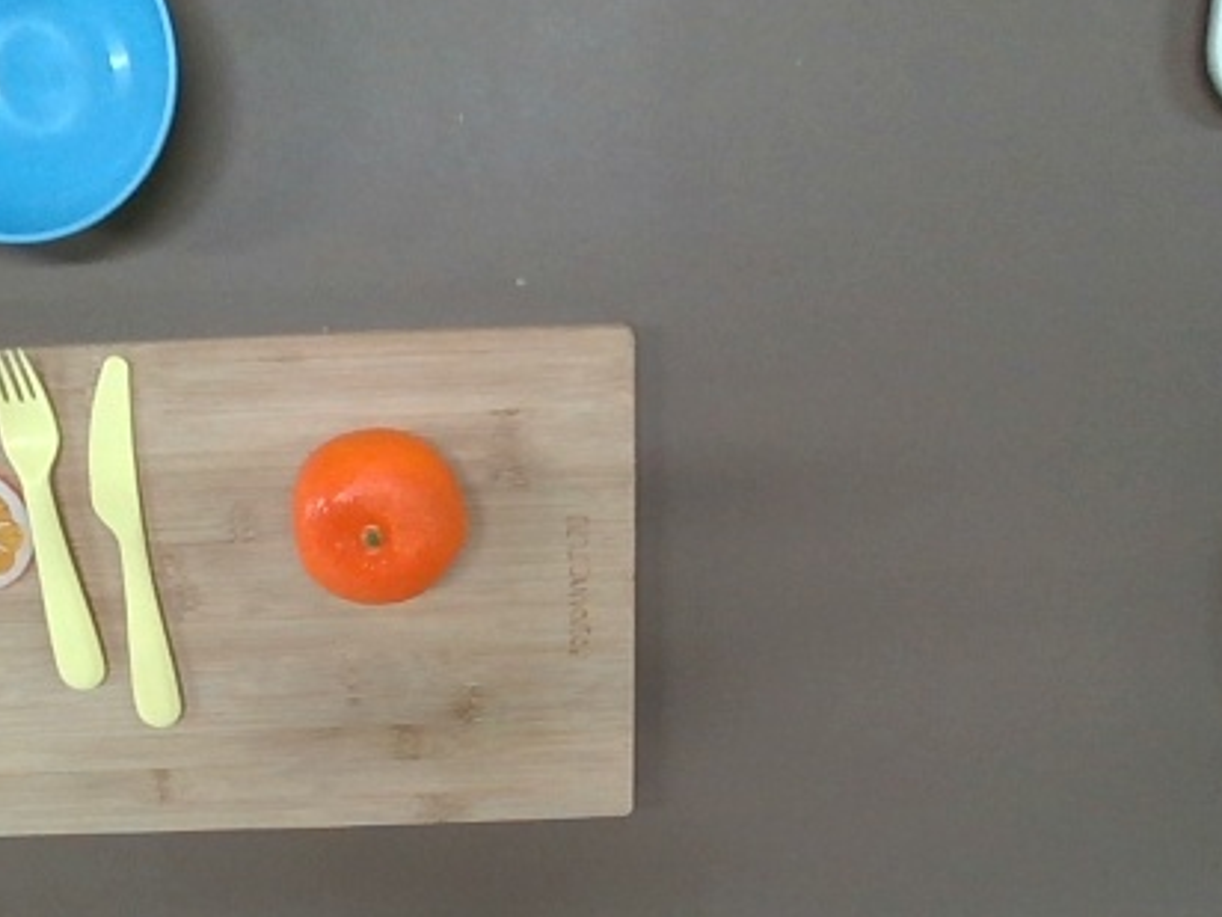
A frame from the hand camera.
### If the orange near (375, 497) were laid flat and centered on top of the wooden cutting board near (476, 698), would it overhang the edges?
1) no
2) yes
1

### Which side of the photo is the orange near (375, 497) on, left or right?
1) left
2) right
1

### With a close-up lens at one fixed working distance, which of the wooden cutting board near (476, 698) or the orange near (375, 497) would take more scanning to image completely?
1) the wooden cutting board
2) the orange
1

